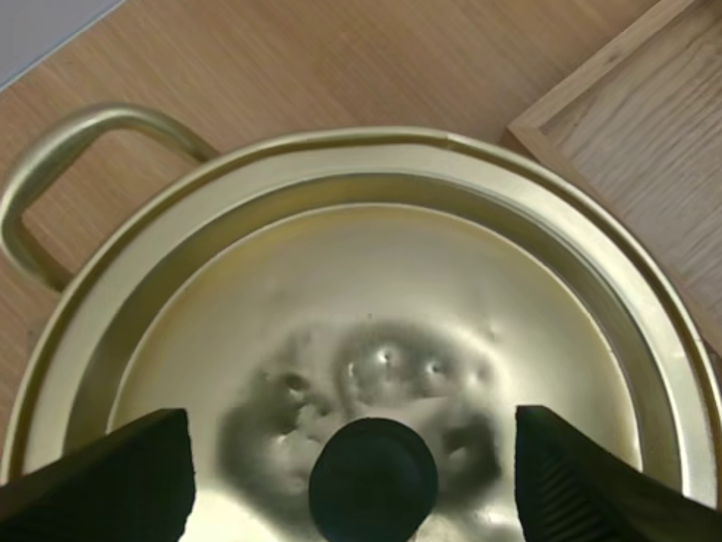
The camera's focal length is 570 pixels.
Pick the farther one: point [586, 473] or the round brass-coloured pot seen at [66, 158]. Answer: the round brass-coloured pot seen at [66, 158]
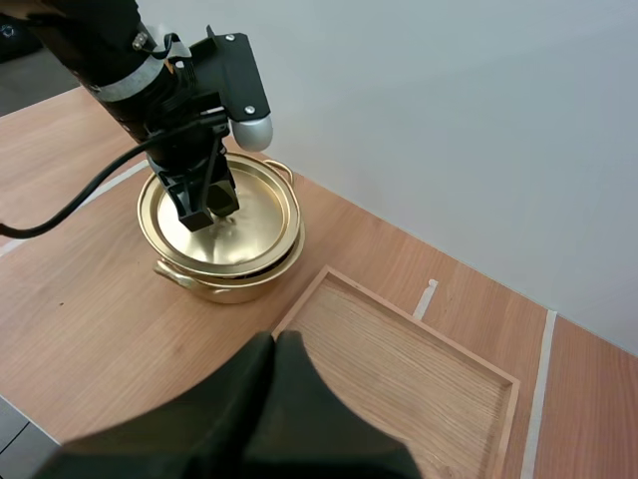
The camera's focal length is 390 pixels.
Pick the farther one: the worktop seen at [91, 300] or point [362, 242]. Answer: point [362, 242]
